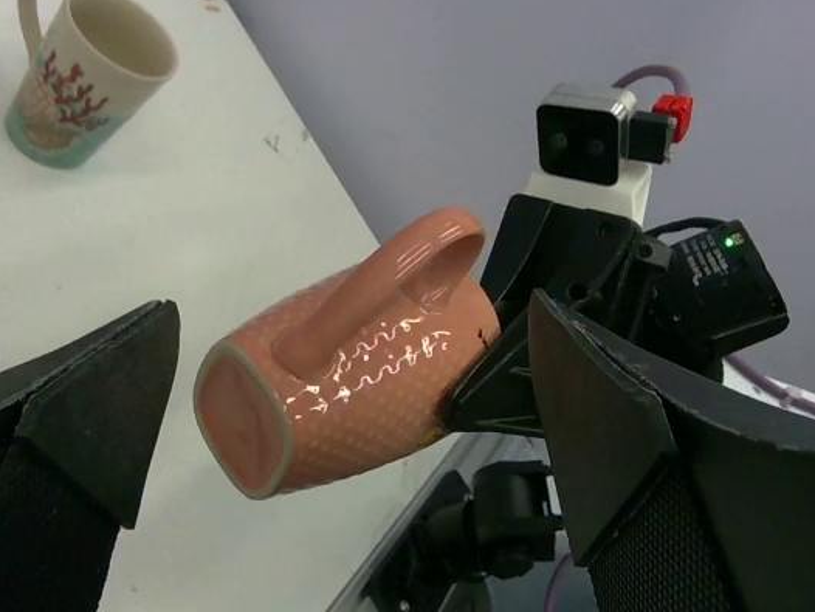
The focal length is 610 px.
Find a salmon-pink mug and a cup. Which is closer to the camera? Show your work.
Salmon-pink mug: pixel (327, 388), depth ≈ 19.5 cm
Cup: pixel (113, 81), depth ≈ 45.0 cm
Depths: 19.5 < 45.0
Closer: salmon-pink mug
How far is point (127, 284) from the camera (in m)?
0.515
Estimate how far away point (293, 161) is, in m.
0.803
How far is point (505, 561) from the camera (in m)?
0.517
